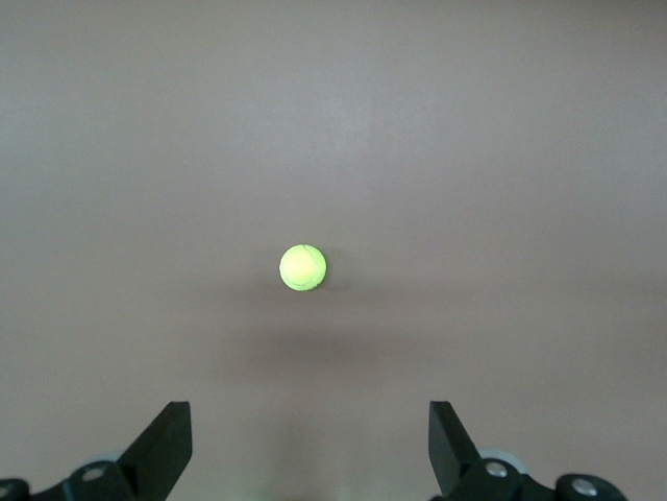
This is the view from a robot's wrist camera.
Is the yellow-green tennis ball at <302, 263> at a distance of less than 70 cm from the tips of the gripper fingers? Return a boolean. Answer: True
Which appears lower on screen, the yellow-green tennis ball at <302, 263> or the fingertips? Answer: The fingertips
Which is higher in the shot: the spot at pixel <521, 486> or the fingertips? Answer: The fingertips
